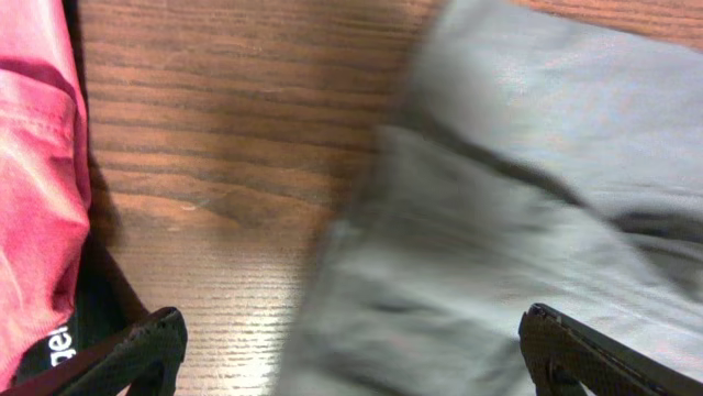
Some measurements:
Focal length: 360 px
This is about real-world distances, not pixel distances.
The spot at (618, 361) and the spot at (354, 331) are 0.132 m apart.
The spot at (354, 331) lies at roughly 0.181 m from the camera.
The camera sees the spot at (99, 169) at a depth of 0.170 m.
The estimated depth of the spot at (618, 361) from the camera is 0.063 m.
